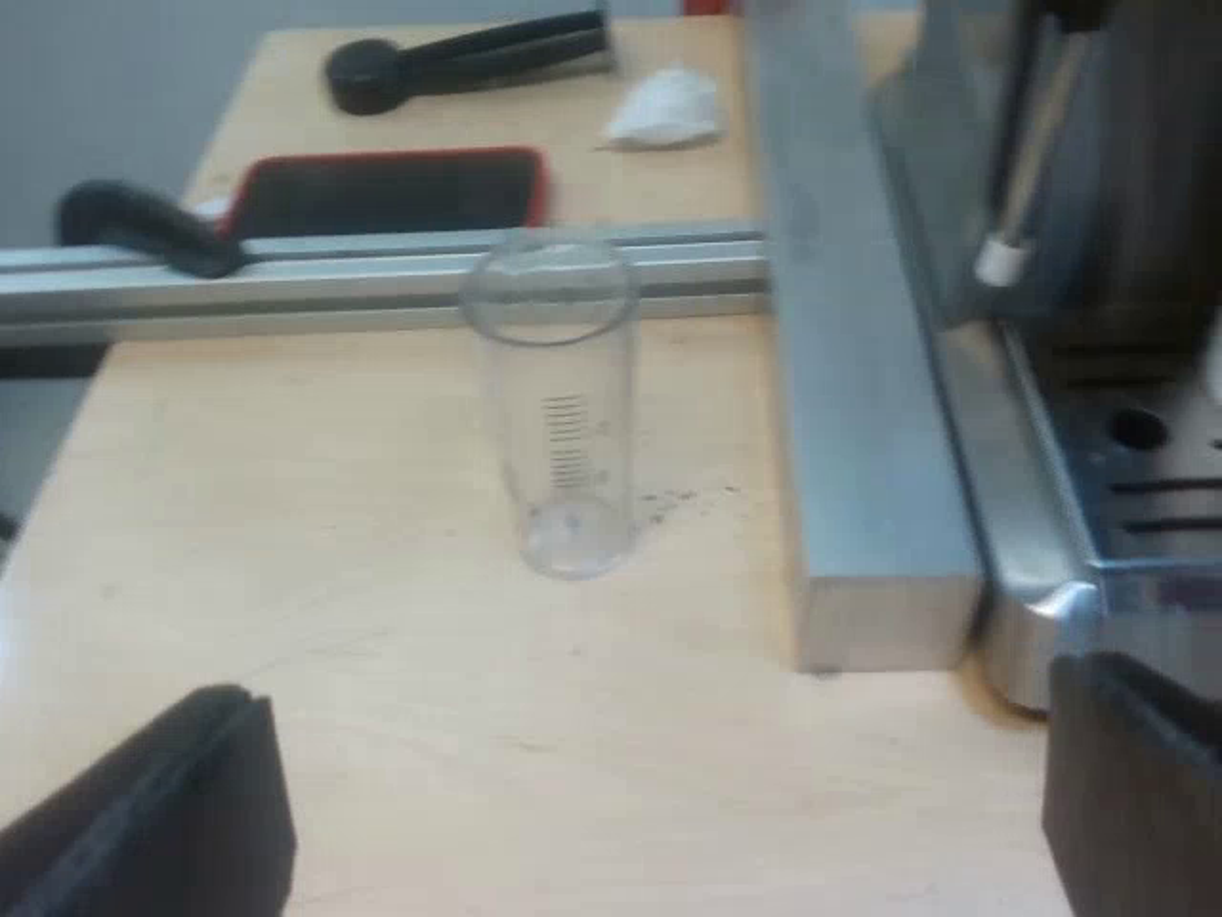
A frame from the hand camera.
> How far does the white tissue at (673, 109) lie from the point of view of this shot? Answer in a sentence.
The z-distance from the camera to the white tissue at (673, 109) is 23.3 inches.
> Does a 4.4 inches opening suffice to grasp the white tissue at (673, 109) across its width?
yes
